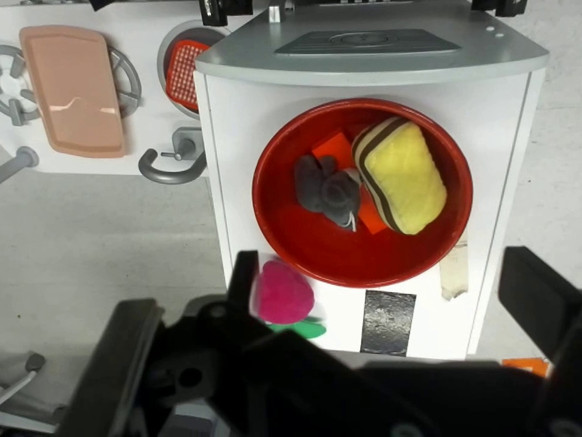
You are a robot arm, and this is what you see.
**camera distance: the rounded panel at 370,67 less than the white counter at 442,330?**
yes

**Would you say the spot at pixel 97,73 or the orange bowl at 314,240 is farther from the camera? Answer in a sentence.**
For the spot at pixel 97,73 versus the orange bowl at 314,240, the deeper object is the spot at pixel 97,73.

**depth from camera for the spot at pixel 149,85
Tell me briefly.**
The depth of the spot at pixel 149,85 is 768mm.

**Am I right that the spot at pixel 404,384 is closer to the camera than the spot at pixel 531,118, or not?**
yes

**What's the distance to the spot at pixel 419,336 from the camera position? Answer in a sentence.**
Measured from the camera, the spot at pixel 419,336 is 450mm away.

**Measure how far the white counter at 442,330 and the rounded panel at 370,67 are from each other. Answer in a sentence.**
In the real scene, the white counter at 442,330 and the rounded panel at 370,67 are separated by 279mm, point to point.

